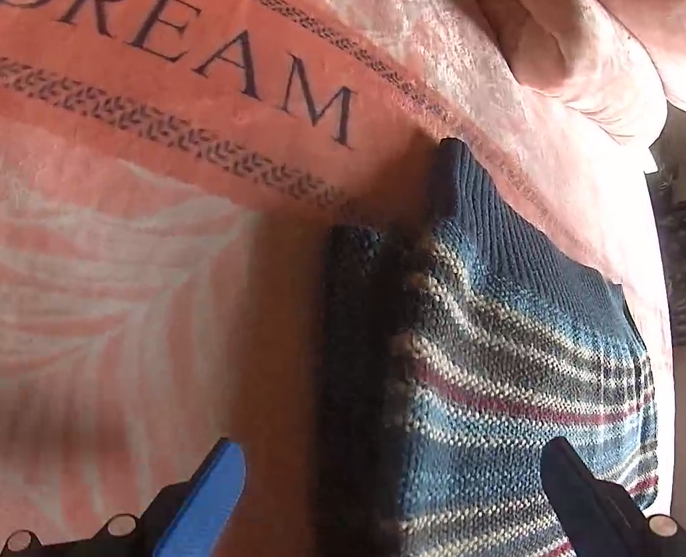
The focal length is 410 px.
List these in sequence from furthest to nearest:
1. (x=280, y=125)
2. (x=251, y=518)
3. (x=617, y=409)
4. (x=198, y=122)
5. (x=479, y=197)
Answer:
(x=617, y=409), (x=479, y=197), (x=280, y=125), (x=198, y=122), (x=251, y=518)

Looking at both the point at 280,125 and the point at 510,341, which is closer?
the point at 280,125

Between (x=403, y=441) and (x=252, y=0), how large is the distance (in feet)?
0.758

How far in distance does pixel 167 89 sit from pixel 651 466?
23.93 inches

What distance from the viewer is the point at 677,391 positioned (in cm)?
186.9

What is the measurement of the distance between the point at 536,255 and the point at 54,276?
279 mm

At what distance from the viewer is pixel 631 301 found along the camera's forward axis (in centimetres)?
50.8

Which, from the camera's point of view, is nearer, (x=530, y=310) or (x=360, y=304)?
(x=360, y=304)

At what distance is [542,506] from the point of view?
19.3cm

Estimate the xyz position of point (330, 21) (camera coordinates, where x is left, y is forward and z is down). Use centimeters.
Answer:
(1.2, 21.6, -15.9)

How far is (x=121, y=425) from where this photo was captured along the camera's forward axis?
0.115m

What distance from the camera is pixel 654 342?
23.08 inches

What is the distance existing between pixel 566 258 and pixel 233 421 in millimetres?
305

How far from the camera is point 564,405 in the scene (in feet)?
0.737

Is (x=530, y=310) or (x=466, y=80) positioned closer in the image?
(x=530, y=310)

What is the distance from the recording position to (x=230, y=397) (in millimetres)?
142

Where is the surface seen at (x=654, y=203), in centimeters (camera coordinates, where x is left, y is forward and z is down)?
(-200.8, 208.8, -58.4)

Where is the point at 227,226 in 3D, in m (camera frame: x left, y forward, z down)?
(0.046, 0.156, -0.021)

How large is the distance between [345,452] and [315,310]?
6.1 cm

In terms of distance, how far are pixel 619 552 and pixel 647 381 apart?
495 millimetres

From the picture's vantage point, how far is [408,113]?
0.241 meters

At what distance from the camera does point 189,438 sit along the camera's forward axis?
12.8cm

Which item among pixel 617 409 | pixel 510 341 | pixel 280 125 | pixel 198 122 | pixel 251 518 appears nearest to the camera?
pixel 251 518
